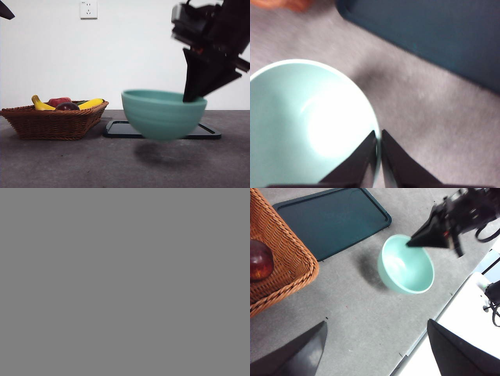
- fingertips to the flat dark rectangular tray located at x=328, y=221: 36.7 cm
